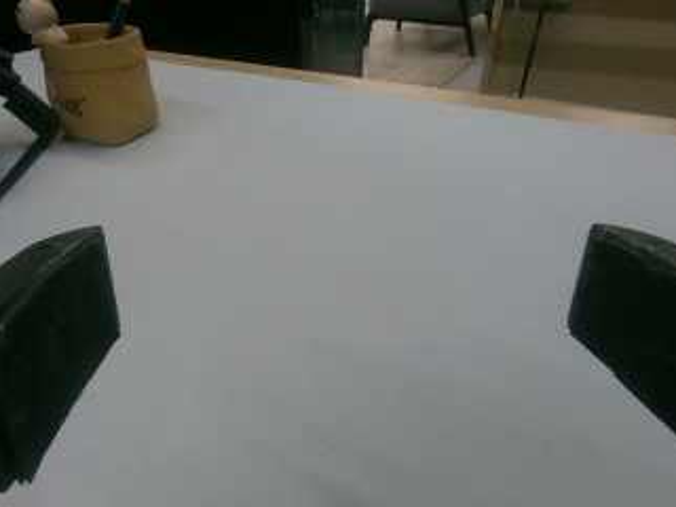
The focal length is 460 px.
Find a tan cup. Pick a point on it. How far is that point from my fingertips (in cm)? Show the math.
Where the fingertips would meet: at (346, 280), depth: about 11.2 cm
Tan cup: at (100, 89), depth: about 33.8 cm
Forward = object depth - fingertip depth = 33.8 - 11.2 = 22.6 cm
Right of the fingertips: about -16.4 cm
Down from the fingertips: about -12.7 cm
Distance = sqrt(forward^2 + right^2 + down^2) = sqrt(22.6^2 + (-16.4)^2 + (-12.7)^2) = 30.7 cm
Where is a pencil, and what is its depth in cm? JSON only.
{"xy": [115, 26], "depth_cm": 36.0}
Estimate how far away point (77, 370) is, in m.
0.076
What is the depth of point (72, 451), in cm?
15.9
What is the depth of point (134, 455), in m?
0.157
